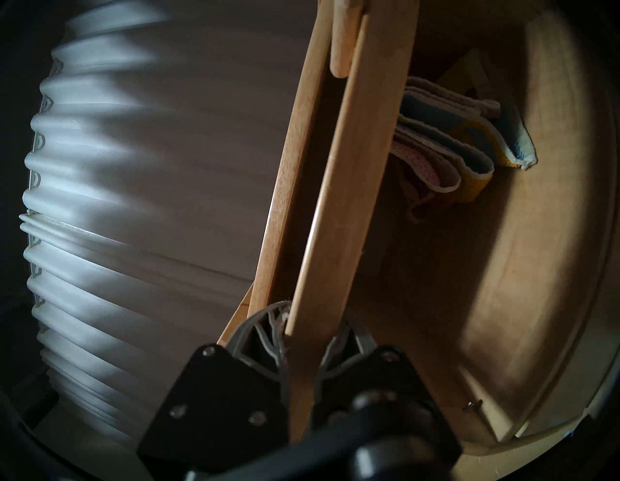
- viewer distance to the spot at (488, 205): 9 inches
- folded towel pixel: (446, 158)
- real distance the spot at (448, 38) to the spot at (233, 197): 37 inches
